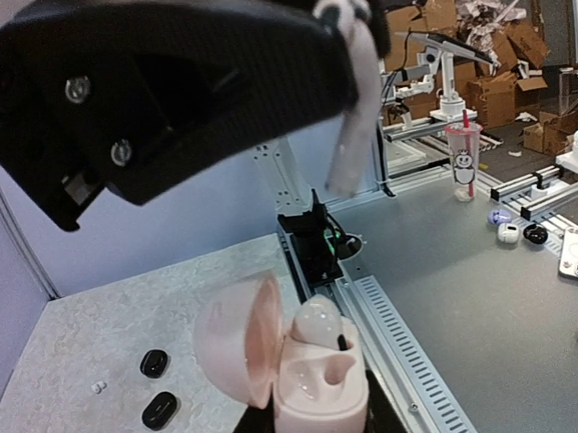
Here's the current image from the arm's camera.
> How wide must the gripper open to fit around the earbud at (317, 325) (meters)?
Around 0.013 meters across.
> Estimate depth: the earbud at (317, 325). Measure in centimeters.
8.3 centimeters or so.
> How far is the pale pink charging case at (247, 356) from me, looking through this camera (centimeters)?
It's roughly 6.4 centimeters from the lens.
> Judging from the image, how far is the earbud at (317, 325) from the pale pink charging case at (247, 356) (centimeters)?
About 2.3 centimeters apart.
